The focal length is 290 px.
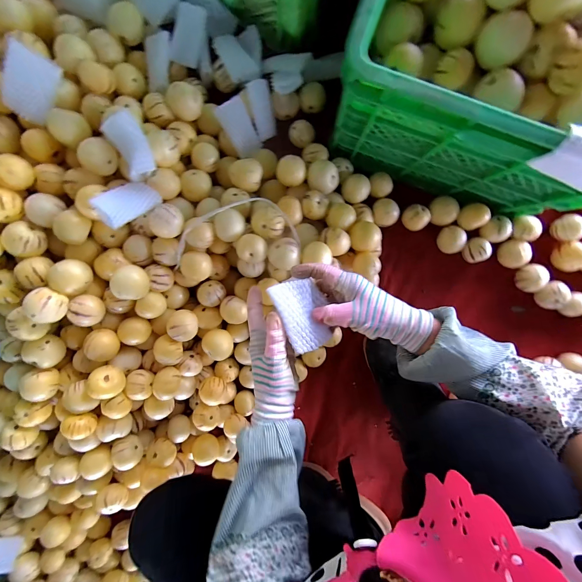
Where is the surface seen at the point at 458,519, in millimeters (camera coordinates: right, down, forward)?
(105, 144, 181)

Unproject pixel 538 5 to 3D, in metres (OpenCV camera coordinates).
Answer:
(0.268, -0.309, 0.311)

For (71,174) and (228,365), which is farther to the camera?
(228,365)

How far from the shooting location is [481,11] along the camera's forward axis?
1.071ft

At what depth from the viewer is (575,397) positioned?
282mm

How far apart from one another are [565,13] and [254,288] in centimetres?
45.7

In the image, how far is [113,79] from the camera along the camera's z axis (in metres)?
0.45

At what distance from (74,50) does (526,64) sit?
62.9 cm

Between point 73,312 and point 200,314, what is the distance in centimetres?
18.5

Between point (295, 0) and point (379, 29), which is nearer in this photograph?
point (379, 29)

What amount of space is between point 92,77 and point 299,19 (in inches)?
12.91

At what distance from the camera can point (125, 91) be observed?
0.47m

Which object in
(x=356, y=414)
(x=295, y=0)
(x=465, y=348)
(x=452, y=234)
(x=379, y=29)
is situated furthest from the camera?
(x=356, y=414)

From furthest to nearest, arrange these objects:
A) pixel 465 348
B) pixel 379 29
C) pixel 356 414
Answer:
1. pixel 356 414
2. pixel 379 29
3. pixel 465 348

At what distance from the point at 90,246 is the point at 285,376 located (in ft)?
1.22

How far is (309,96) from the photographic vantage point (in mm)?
506

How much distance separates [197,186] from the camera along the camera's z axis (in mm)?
491

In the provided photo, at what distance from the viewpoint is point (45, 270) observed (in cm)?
44.0

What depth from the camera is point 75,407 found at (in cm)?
45.6

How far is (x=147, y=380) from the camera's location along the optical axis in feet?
1.62

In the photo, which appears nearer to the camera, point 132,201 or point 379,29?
point 379,29

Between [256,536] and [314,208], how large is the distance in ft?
1.46

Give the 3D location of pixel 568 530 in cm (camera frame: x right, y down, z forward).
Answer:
(15.2, 13.1, 15.7)
